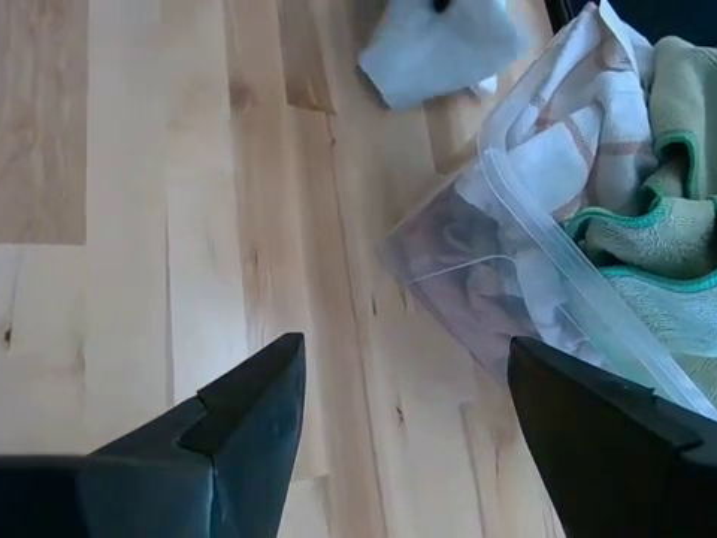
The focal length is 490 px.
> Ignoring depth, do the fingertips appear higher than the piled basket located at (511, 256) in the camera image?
No.
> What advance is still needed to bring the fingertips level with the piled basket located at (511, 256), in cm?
16.9 centimeters.
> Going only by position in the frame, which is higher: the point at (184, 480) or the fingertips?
The fingertips.
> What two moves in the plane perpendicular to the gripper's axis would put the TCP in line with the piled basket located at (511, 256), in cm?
Right: 7.3 centimeters, down: 3.5 centimeters.
